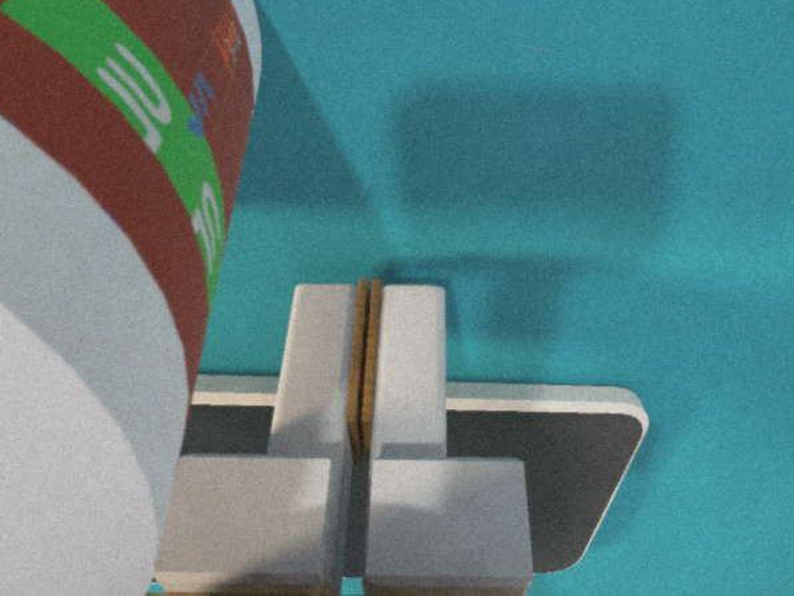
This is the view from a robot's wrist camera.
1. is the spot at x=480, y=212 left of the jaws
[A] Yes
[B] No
B
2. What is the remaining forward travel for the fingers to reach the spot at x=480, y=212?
13 mm.
